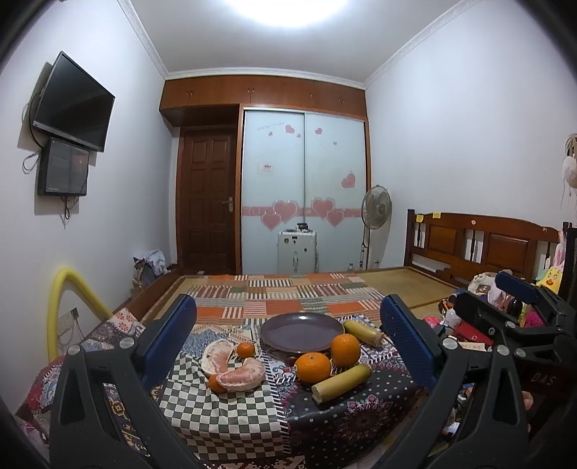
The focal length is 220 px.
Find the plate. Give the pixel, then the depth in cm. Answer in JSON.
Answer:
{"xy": [302, 331], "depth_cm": 49.9}

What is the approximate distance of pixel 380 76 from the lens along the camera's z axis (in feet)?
6.514

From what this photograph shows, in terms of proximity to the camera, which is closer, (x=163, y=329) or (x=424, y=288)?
(x=163, y=329)

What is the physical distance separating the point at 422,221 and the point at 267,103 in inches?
80.22

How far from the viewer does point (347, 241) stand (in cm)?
252.8

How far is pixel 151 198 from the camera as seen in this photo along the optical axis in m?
2.140

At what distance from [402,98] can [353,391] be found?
234.7cm

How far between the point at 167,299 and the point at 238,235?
1.327 m

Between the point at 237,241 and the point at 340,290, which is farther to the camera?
the point at 237,241

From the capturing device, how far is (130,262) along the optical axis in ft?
5.412

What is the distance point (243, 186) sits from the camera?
91.81 inches

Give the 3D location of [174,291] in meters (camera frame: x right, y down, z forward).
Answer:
(-0.695, 0.356, 1.181)

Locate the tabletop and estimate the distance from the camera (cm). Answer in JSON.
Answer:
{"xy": [231, 415], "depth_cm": 23.5}

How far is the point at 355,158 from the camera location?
2.476 meters

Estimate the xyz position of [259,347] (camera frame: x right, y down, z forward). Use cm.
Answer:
(-6.5, 25.5, 44.1)

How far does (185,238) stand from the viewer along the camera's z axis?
2.830m

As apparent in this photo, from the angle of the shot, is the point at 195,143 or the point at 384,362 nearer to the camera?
the point at 384,362

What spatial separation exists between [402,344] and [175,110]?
289.9 cm

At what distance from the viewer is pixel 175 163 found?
8.876 ft
